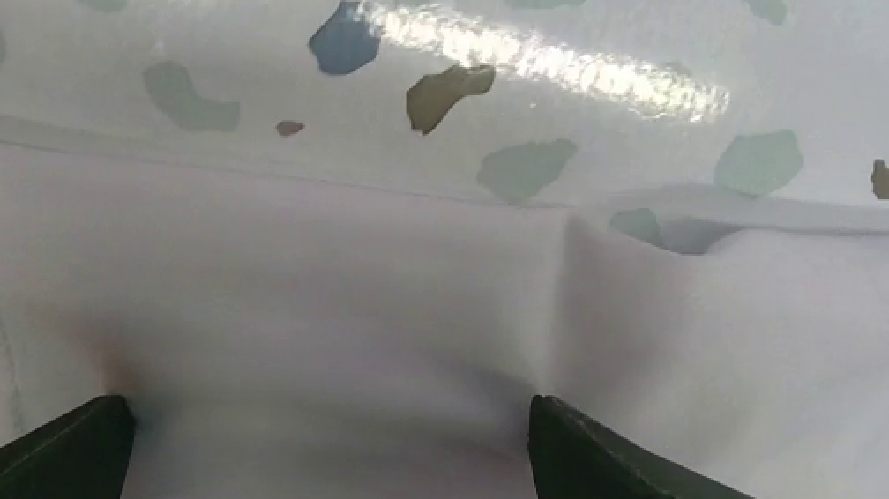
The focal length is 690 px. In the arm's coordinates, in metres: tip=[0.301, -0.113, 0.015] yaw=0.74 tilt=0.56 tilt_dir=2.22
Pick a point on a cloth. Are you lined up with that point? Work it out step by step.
Cloth: pixel (330, 353)
Spot straight below the gripper: (326, 408)
Offset right in the picture ~ 0.001 m
Offset up in the picture ~ 0.013 m
Picture right, in the arm's axes = (cos(yaw), sin(yaw)) = (cos(0.74), sin(0.74)) = (0.738, 0.674)
Picture up, in the arm's axes = (-sin(yaw), cos(yaw)) = (-0.674, 0.738)
Move = offset right * picture right + offset up * picture up = 0.001 * (0.738, 0.674) + 0.013 * (-0.674, 0.738) = (-0.008, 0.010) m
New position = tip + move = (0.301, -0.113) + (-0.008, 0.010) = (0.293, -0.103) m
Distance to move = sqrt((-0.008)**2 + 0.010**2) = 0.013 m
Lined up (within 0.02 m)? 0.013 < 0.02, so yes
